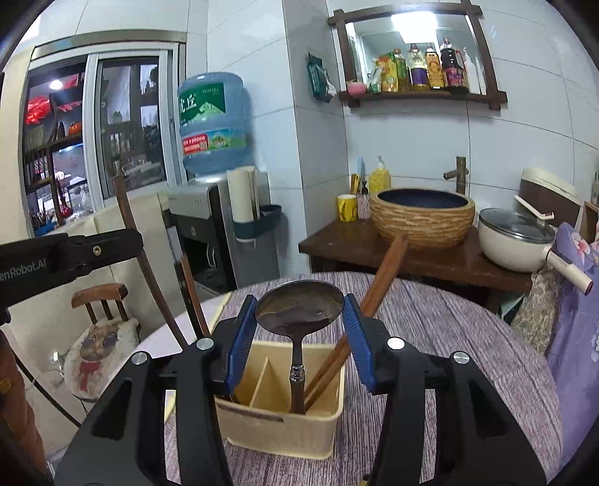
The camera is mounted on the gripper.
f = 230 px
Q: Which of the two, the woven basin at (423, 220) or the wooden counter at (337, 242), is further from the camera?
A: the wooden counter
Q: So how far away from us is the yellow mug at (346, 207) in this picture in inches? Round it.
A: ~38 inches
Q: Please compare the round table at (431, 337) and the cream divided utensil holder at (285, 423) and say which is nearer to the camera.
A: the cream divided utensil holder
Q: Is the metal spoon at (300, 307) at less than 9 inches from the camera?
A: yes
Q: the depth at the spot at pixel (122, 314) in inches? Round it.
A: ~23 inches
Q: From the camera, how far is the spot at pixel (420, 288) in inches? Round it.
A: ~19 inches
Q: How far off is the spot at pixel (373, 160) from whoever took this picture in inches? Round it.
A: ~39 inches
